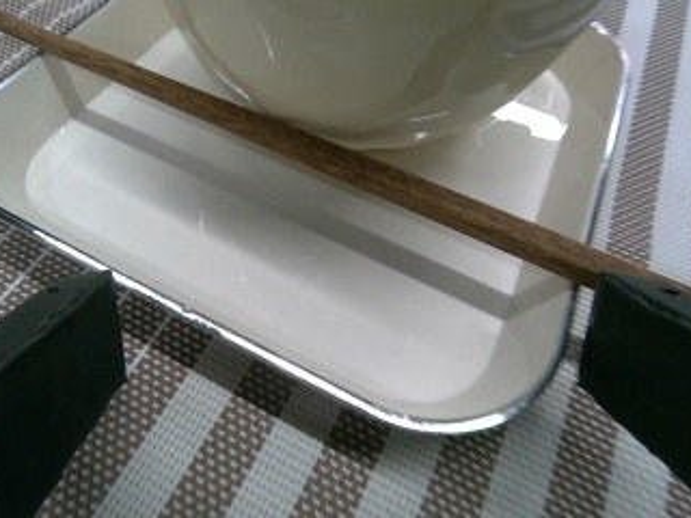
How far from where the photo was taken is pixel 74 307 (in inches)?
2.64

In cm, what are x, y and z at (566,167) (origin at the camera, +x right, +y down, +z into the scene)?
(6.4, -2.7, 14.2)

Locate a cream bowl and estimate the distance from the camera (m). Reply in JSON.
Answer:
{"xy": [370, 55], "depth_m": 0.085}

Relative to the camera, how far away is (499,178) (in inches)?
5.56

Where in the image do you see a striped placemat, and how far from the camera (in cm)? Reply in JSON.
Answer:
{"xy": [208, 462], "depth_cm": 9.5}

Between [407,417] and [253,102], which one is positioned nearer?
[407,417]

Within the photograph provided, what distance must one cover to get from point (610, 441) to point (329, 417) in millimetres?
63

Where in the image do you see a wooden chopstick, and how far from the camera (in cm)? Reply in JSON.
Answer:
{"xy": [370, 180], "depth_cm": 10.9}

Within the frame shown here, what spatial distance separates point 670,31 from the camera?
0.639 feet

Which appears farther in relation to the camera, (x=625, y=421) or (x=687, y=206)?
(x=687, y=206)

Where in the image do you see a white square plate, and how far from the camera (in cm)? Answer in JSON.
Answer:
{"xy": [283, 268], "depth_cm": 11.8}

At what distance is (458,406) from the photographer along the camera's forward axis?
9.9 centimetres

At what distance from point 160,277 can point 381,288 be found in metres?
0.06

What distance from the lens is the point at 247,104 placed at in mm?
116

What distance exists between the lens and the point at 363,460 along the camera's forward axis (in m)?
0.10

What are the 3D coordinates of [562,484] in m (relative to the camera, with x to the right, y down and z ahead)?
(0.046, 0.048, 0.103)

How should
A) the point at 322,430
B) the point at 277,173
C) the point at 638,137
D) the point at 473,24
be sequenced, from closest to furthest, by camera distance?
the point at 473,24 → the point at 322,430 → the point at 277,173 → the point at 638,137

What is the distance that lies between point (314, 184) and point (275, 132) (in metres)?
0.02

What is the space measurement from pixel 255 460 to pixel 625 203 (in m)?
0.13

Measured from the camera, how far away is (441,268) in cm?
12.4

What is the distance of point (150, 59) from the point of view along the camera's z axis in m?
0.15
